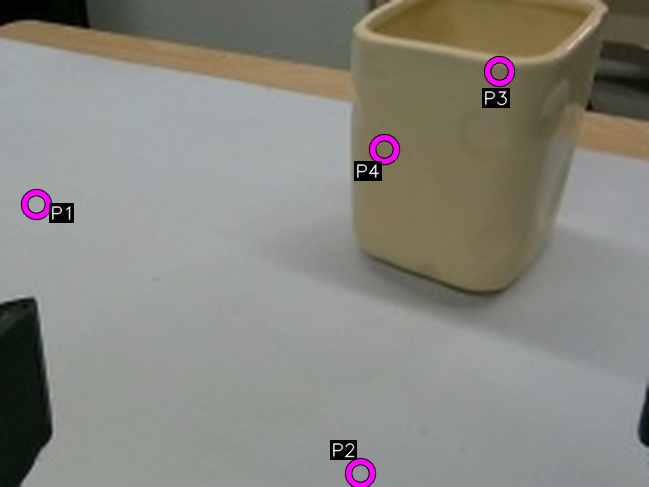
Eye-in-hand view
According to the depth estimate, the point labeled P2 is 214 millimeters from the camera.
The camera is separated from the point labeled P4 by 262 millimeters.
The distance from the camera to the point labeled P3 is 220 millimeters.
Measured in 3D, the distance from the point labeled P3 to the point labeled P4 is 58 millimeters.
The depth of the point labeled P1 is 362 millimeters.
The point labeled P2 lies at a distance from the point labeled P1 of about 255 millimeters.
